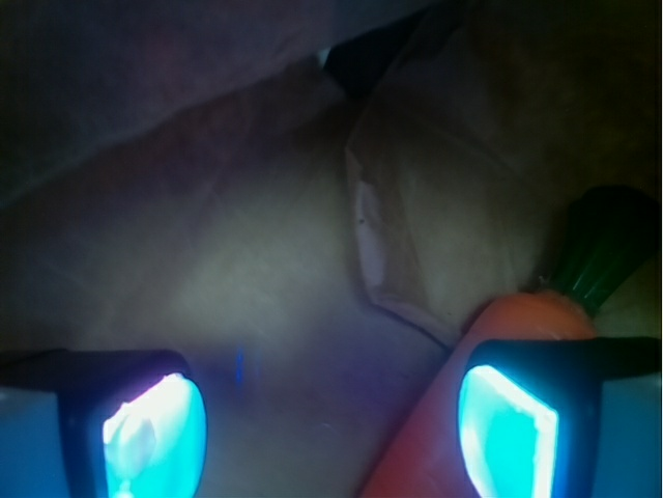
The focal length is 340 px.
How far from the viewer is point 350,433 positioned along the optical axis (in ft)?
0.278

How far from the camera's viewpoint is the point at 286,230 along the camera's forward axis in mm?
92

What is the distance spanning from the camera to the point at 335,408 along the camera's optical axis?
8.6 cm

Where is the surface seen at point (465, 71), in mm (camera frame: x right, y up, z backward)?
(40, 49, -88)

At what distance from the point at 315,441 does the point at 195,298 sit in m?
0.048

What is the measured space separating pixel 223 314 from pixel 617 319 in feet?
0.370

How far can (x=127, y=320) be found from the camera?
0.279 ft

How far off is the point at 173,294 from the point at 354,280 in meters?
0.048

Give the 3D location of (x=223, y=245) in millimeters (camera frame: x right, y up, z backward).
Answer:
(-24, 2, -91)

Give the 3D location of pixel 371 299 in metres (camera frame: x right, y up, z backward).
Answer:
(0.015, -0.012, -0.090)

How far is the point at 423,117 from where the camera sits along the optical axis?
93mm

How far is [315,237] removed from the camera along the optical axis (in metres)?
0.093

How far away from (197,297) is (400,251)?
0.179 ft

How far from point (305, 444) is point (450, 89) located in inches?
3.94

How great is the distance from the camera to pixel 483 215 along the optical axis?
0.305 feet

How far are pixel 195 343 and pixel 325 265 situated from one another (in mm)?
40

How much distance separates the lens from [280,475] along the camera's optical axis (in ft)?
0.274

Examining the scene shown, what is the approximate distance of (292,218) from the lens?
0.304 feet
